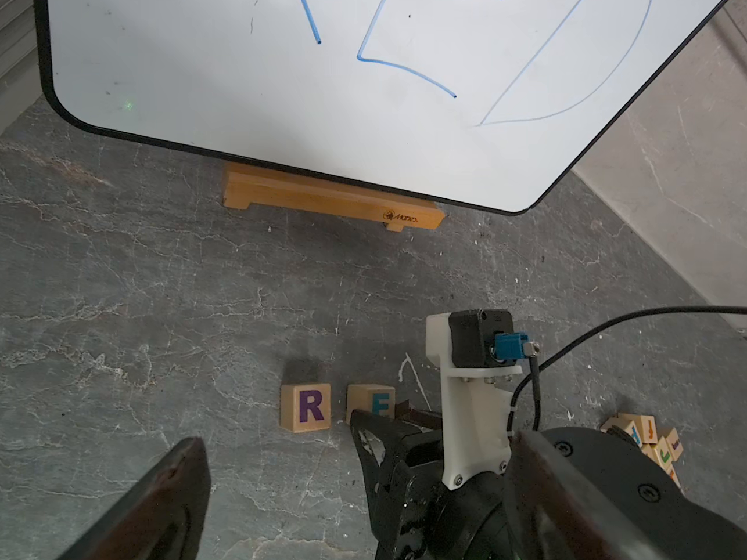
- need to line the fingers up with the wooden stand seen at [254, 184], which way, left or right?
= left
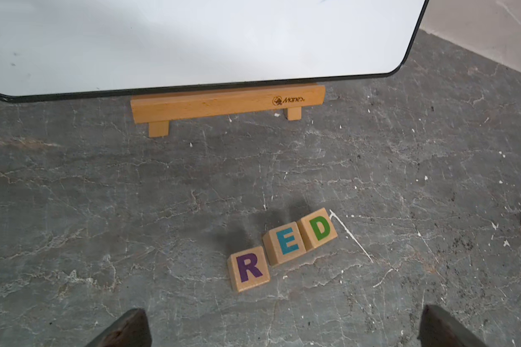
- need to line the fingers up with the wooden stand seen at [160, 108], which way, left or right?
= left
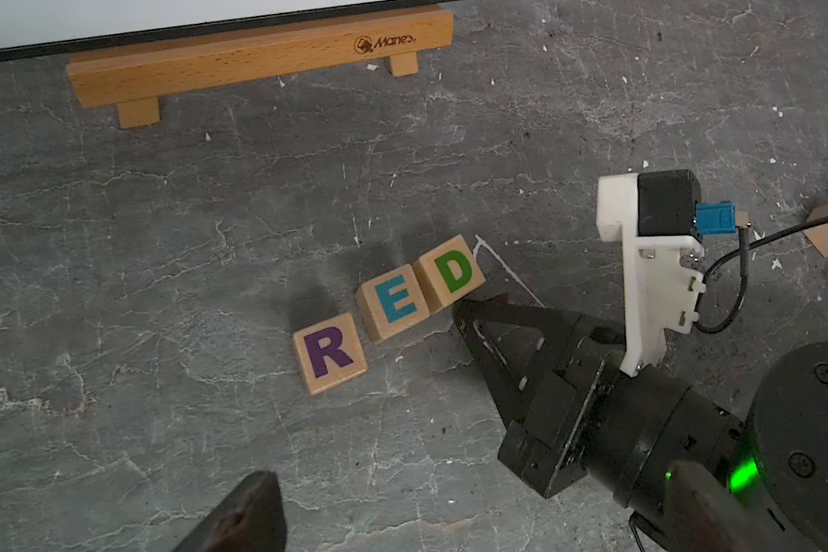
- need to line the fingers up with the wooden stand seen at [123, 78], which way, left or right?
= left
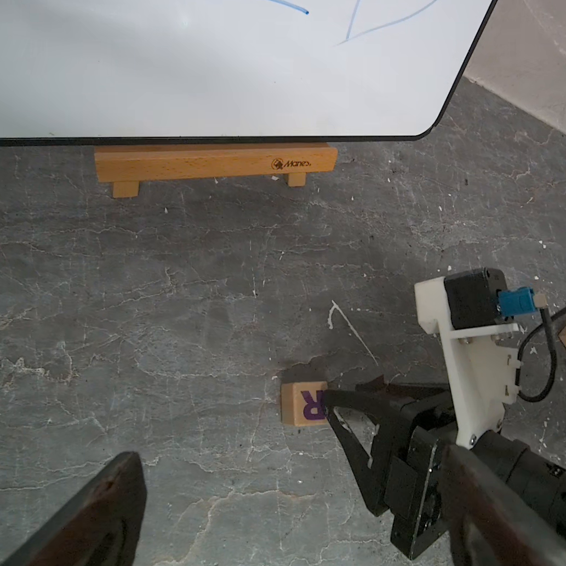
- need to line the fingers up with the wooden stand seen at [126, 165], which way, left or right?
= left
